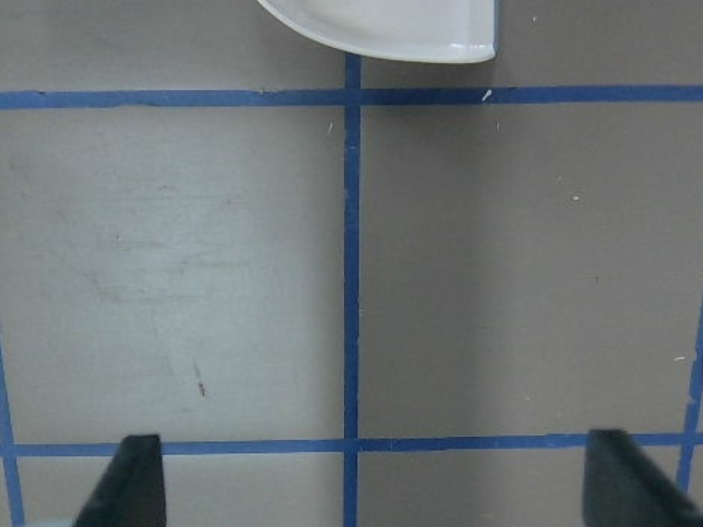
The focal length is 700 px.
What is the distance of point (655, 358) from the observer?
488 mm

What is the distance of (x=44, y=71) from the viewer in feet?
1.37

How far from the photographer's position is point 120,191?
1.439 ft

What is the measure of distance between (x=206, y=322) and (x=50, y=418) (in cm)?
13.1

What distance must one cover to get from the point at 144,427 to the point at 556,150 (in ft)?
1.08

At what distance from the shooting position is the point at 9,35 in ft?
1.35

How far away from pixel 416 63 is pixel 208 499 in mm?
330

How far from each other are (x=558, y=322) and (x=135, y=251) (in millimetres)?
283

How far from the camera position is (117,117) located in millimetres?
427

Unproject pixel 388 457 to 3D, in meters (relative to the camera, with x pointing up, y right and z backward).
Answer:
(-0.137, 0.026, -0.496)

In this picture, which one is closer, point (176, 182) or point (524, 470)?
point (176, 182)

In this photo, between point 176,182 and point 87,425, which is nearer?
point 176,182

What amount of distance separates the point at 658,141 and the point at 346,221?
203mm

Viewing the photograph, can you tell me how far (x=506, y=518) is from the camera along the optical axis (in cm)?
51.4

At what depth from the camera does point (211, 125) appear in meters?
0.43

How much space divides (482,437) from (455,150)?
0.662 ft

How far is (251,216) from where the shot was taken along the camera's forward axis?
0.45 metres

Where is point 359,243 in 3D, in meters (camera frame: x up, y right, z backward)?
(0.013, 0.005, -0.456)

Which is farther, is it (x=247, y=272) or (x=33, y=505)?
(x=33, y=505)

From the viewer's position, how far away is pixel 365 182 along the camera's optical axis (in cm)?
44.6

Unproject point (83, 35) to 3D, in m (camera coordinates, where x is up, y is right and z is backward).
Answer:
(0.136, -0.160, -0.414)

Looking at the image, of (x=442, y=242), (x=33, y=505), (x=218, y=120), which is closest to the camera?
(x=218, y=120)

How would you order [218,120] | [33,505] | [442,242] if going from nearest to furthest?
1. [218,120]
2. [442,242]
3. [33,505]
